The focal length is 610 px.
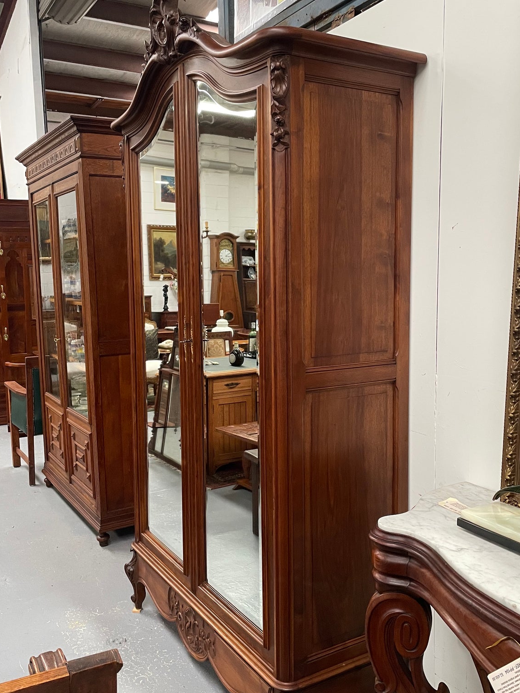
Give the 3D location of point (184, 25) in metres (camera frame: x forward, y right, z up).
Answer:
(2.05, -0.25, 1.08)

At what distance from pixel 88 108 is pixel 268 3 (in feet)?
22.3

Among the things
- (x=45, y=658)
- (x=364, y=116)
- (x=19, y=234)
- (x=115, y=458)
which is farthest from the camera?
(x=19, y=234)

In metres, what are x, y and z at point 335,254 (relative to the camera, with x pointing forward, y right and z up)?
(1.79, 0.22, 0.27)

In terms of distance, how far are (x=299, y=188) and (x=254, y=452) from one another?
2.72 feet

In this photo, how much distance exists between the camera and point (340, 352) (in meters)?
1.83

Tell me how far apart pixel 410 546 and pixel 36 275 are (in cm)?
383

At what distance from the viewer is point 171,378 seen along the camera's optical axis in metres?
2.42

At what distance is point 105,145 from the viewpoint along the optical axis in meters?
3.36

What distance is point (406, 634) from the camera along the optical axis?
141cm

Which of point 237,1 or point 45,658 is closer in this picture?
point 45,658

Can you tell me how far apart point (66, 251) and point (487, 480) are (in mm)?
2903

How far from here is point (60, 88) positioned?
759 centimetres

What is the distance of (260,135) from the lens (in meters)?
1.72

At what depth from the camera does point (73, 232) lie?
3.57m

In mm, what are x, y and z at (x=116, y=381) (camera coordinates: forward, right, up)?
(3530, -830, -204)

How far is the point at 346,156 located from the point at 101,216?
6.47 ft

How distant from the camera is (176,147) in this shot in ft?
7.16

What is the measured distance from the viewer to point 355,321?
1852mm

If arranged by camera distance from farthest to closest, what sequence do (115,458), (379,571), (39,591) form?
(115,458)
(39,591)
(379,571)

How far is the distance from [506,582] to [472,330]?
80 cm

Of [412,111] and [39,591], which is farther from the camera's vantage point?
[39,591]

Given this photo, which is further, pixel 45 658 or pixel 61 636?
pixel 61 636
